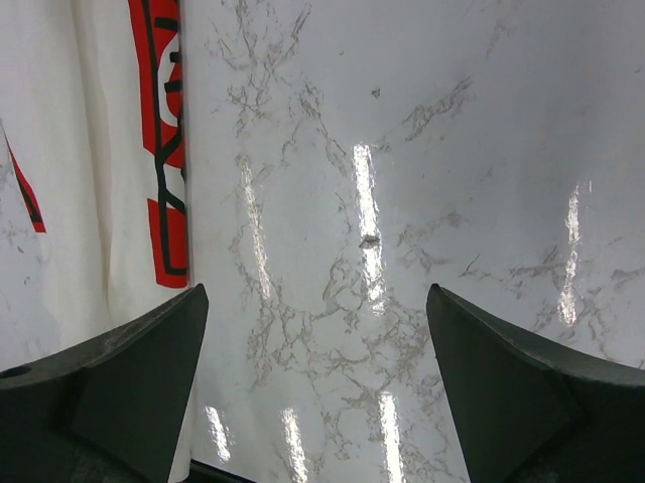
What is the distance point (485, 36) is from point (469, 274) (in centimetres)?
11.4

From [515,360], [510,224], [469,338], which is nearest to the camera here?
[515,360]

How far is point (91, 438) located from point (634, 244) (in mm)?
210

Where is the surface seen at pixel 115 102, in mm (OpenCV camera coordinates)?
(-151, -104, 288)

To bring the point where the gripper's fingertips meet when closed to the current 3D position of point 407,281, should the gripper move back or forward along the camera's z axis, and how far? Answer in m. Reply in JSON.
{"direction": "forward", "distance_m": 0.077}

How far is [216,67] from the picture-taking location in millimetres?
241

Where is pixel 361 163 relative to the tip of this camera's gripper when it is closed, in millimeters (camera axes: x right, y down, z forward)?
(24, -64, 69)

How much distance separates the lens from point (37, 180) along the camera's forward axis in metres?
0.322

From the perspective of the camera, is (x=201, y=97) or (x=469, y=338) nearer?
(x=469, y=338)

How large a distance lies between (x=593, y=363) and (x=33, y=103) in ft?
1.307

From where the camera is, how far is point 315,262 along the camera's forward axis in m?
0.251

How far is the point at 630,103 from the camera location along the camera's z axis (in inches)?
6.23

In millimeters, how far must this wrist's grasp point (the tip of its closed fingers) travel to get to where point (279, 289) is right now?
125

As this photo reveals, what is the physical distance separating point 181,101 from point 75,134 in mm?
109

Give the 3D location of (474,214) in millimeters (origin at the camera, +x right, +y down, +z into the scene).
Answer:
(78, -14, 199)

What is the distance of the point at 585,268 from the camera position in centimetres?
18.3

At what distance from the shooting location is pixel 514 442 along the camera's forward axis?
84 mm

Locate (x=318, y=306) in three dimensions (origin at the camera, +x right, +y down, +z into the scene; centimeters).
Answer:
(-0.1, 4.2, 26.0)

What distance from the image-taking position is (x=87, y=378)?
74 millimetres

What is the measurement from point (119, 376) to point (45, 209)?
0.317 meters

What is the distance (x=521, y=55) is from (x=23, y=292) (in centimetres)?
52.5

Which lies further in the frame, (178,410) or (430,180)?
(430,180)

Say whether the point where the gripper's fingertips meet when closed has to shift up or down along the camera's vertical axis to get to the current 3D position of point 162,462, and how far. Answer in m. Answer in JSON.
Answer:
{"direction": "down", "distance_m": 0.041}

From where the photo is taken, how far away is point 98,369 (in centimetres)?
7.8

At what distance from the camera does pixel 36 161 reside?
12.46 inches

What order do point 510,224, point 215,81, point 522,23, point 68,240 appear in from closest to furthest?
1. point 522,23
2. point 510,224
3. point 215,81
4. point 68,240

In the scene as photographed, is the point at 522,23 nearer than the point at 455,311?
No
